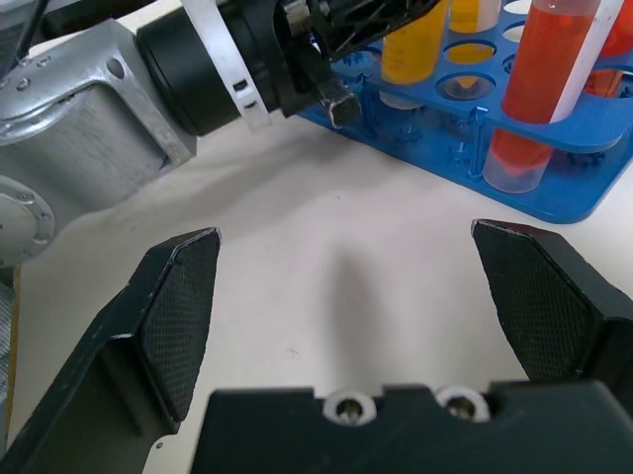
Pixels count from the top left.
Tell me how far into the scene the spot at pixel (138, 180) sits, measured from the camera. 154 millimeters.
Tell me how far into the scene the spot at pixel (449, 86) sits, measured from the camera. 191 millimeters.
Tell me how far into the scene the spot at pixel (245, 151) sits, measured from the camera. 259 millimeters.
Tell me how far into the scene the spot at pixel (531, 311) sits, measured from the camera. 78 millimeters.
